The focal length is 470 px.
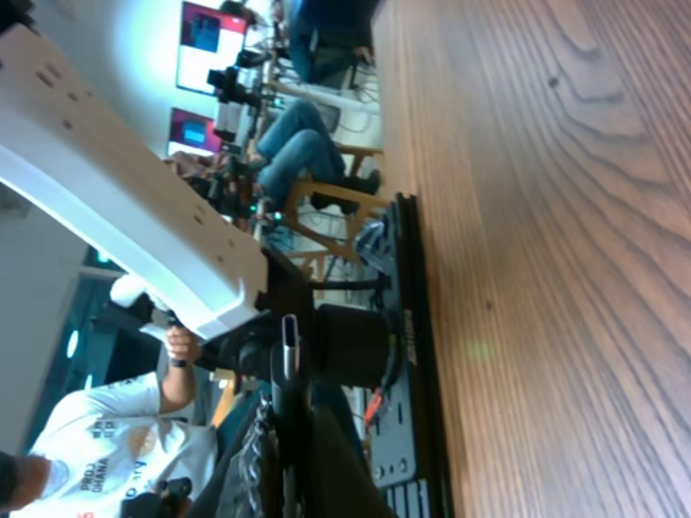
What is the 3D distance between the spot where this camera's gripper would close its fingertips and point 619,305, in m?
0.187

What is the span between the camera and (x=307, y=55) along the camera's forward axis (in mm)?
3360

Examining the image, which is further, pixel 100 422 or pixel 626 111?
pixel 100 422

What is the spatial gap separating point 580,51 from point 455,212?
0.137 meters

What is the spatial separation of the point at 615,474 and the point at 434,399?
145 mm

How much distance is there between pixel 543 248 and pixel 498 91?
140 mm

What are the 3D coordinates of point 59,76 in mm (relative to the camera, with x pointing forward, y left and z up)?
(219, 142, 91)

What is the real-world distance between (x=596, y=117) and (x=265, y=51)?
2.698 m

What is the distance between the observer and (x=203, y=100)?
2.860m

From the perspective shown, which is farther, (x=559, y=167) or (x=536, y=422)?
(x=559, y=167)

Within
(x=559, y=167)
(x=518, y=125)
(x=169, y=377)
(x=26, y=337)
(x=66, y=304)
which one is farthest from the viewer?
(x=66, y=304)

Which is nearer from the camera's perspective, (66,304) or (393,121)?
(393,121)

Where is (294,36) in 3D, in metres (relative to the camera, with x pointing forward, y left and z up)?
(3.251, 0.364, 1.565)

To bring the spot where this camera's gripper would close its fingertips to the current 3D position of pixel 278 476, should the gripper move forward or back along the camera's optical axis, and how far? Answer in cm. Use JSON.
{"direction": "back", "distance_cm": 2.9}

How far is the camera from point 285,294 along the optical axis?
1.082 ft

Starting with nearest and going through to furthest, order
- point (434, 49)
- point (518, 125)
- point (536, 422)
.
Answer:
1. point (536, 422)
2. point (518, 125)
3. point (434, 49)

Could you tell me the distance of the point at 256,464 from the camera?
0.217 ft

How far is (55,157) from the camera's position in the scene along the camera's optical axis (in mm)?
215

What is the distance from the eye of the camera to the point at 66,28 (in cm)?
349.0

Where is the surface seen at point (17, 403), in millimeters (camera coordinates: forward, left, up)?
(3445, 2579, -1142)

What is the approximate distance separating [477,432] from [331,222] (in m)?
2.185

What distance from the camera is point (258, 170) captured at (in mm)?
1888

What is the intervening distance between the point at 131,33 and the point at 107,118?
12.889 feet

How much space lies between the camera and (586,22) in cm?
28.1

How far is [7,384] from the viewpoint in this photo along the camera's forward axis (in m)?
3.442

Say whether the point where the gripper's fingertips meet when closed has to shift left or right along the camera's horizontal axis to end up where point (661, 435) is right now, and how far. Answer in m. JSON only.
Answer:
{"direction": "right", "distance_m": 0.134}

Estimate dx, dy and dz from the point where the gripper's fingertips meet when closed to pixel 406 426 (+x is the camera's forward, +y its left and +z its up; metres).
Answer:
(0.234, -0.050, -0.082)
